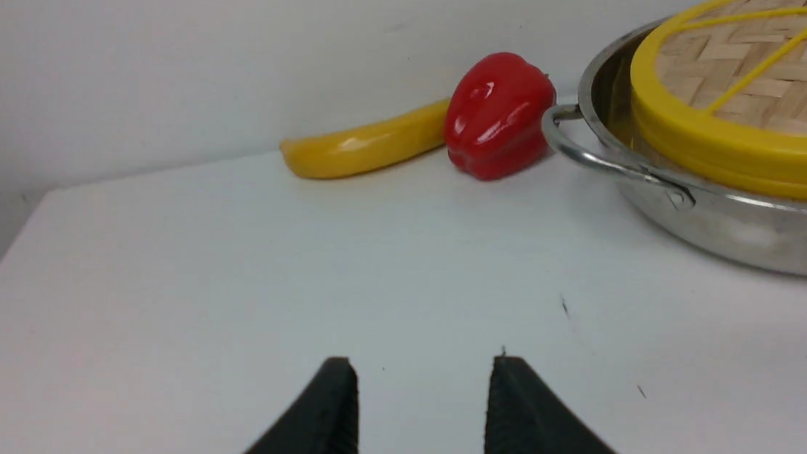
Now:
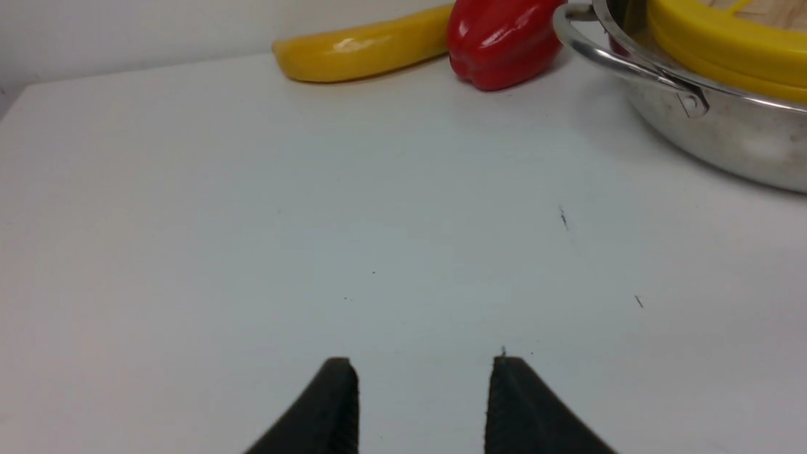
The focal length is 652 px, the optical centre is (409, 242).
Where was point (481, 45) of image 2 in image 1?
[477, 141]
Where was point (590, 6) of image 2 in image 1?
[576, 106]
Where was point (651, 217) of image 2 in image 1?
[649, 306]
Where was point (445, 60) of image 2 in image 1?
[443, 152]
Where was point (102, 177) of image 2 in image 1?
[120, 283]
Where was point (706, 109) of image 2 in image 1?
[693, 204]
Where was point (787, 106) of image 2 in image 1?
[768, 204]
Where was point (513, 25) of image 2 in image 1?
[505, 122]
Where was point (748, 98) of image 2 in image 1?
[730, 196]
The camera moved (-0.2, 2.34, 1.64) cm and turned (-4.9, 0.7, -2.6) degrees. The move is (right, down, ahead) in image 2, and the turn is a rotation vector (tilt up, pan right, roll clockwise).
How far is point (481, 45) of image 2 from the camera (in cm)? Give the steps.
Match in image 1: (477, 141)
Lens distortion: small
Without the rotation = (477, 141) rotated by (4.9, -0.7, 2.6) degrees = (476, 86)
Disparity in y = 86 - 45 = 41 px
Pixels from centre = 86 - 242 = -156 px
Depth = (focal length * move down - pixels from centre * move ahead) / disparity = (652 * 2.34 - (-156) * 1.64) / 41 = (1525.68 - (-255.84)) / 41 = 1781.52 / 41 = 43.5 cm
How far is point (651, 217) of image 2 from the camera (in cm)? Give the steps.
Match in image 1: (649, 306)
Lens distortion: small
Without the rotation = (649, 306) rotated by (4.9, -0.7, 2.6) degrees = (637, 260)
Disparity in y = 260 - 217 = 43 px
Pixels from centre = 260 - 242 = 18 px
Depth = (focal length * move down - pixels from centre * move ahead) / disparity = (652 * 2.34 - 18 * 1.64) / 43 = (1525.68 - 29.52) / 43 = 1496.16 / 43 = 34.8 cm
